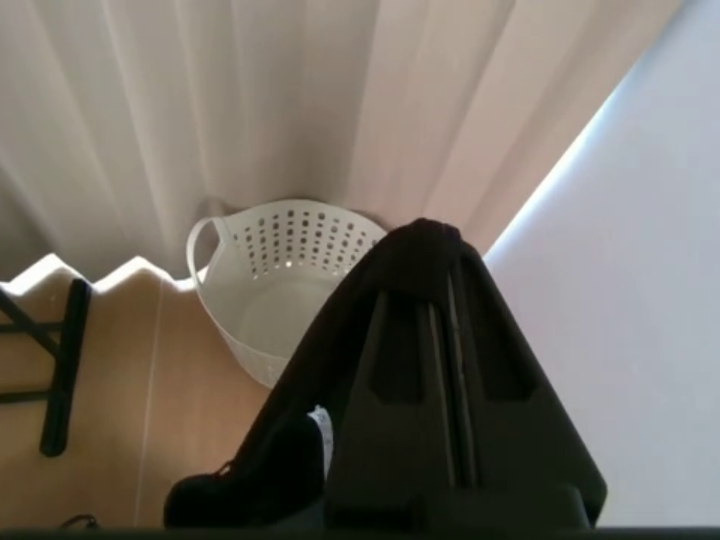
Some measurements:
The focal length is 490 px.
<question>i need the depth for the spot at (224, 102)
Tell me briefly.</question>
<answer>About 81cm from the camera.</answer>
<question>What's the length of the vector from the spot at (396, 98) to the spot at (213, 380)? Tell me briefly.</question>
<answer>Straight line: 79cm.</answer>
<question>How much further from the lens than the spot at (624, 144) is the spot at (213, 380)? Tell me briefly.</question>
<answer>Looks like 42cm.</answer>
